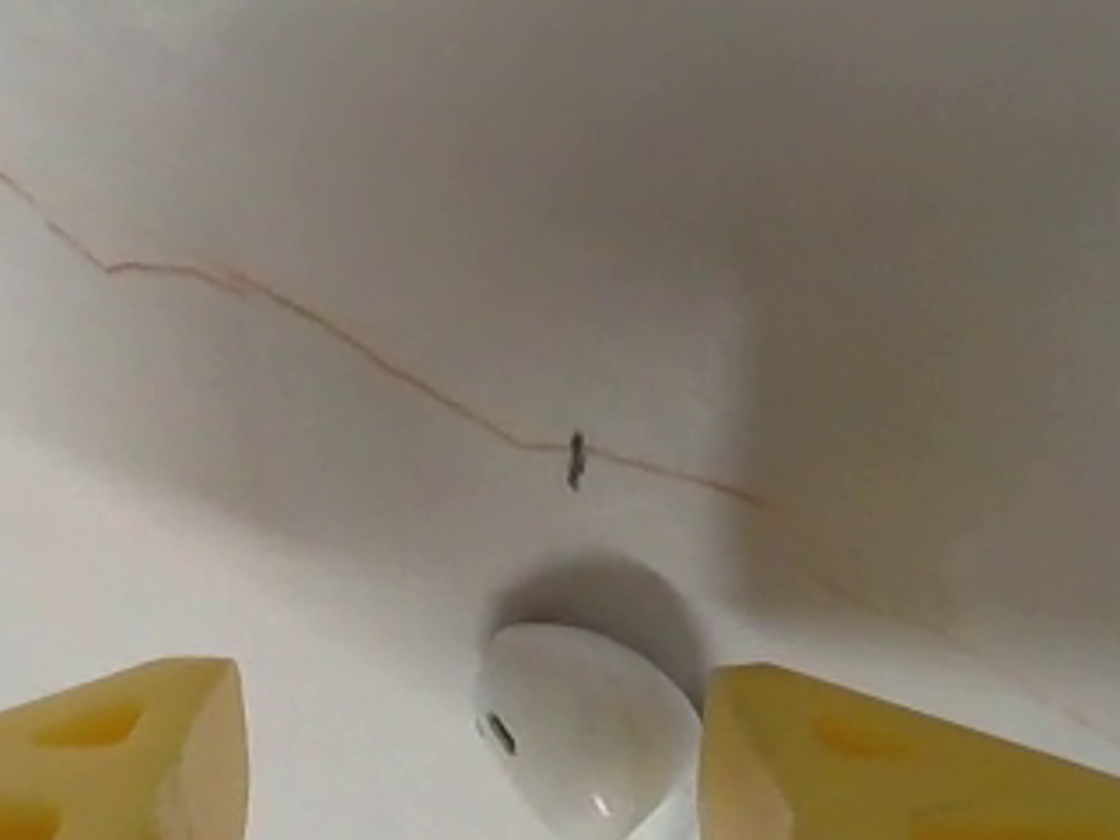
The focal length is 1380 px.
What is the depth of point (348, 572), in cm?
10.6
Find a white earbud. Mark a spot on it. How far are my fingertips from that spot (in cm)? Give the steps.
Where the fingertips would meet: at (474, 727), depth ≈ 9.4 cm
White earbud: at (589, 726), depth ≈ 9.9 cm
Ahead = object depth − fingertip depth = 9.9 − 9.4 = 0.5 cm
Right of the fingertips ≈ 0.8 cm
Down from the fingertips ≈ 0.2 cm
Distance = √(ahead² + right² + down²) = √(0.5² + 0.8² + 0.2²) = 1.0 cm
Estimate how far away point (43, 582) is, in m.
0.113
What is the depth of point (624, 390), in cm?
9.2
